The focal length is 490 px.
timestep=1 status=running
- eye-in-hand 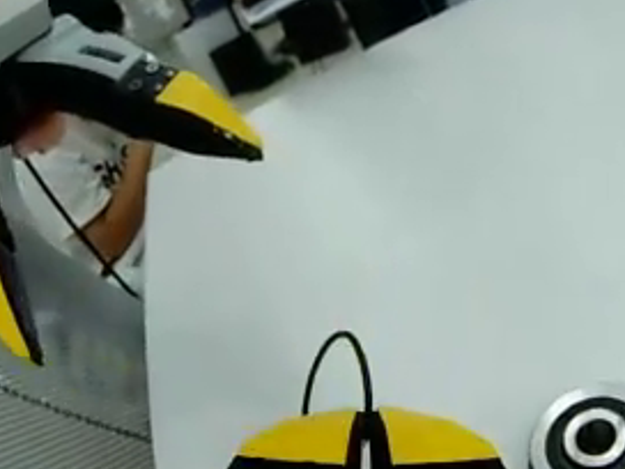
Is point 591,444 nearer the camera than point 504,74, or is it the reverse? Point 591,444.
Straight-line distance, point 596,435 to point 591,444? 0.3 centimetres.
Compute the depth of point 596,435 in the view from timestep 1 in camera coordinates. 11.7 centimetres.
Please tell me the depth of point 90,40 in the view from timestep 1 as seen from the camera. 19.1 centimetres.
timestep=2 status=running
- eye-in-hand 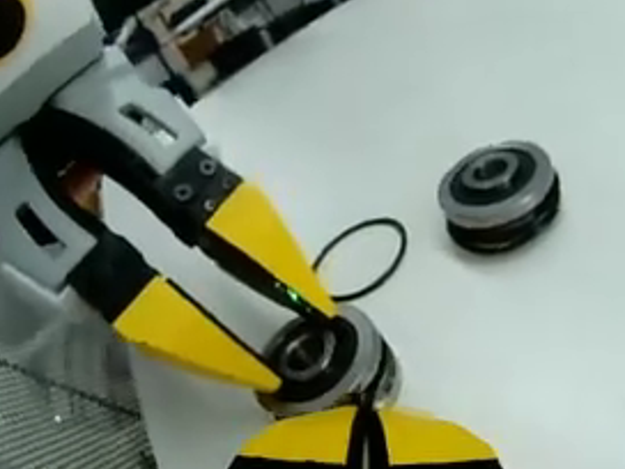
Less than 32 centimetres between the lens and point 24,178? Yep.
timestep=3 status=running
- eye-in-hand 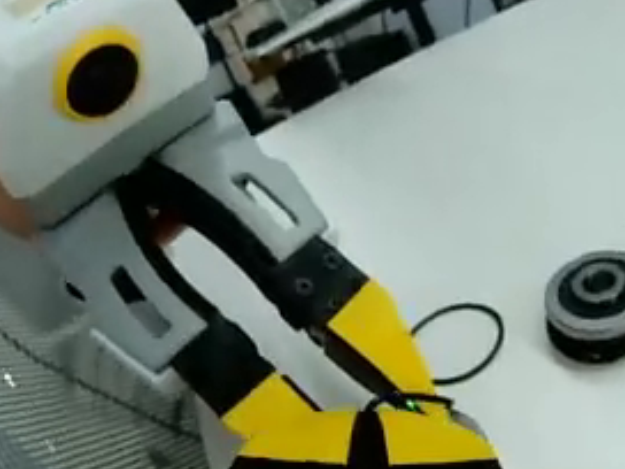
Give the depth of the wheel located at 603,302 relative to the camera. 14.2 centimetres.
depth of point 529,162 27.7 centimetres.
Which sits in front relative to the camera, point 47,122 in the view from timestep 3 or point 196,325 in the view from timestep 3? Point 47,122 in the view from timestep 3.
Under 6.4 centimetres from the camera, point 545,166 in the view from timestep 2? Nope.
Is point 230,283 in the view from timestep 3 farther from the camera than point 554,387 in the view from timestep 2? Yep.
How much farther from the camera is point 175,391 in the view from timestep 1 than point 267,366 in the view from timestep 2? 11.4 centimetres.
